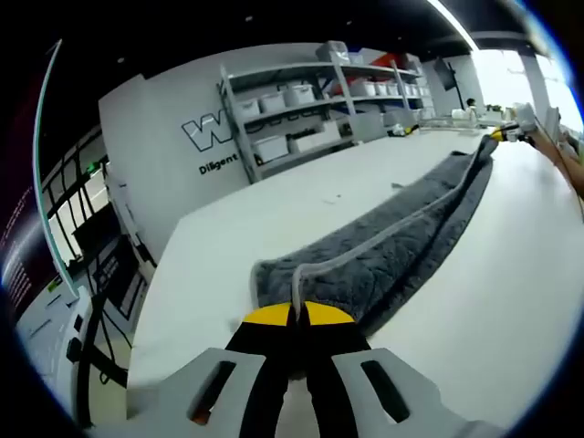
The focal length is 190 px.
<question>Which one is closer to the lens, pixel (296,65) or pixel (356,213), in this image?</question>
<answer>pixel (356,213)</answer>
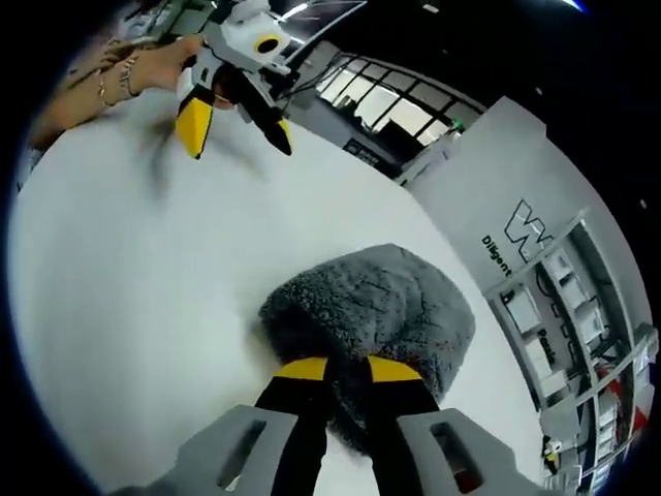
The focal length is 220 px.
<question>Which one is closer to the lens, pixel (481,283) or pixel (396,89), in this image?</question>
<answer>pixel (481,283)</answer>
